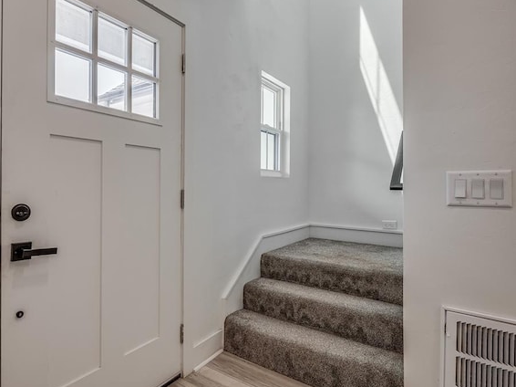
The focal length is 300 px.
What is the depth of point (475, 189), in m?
1.164
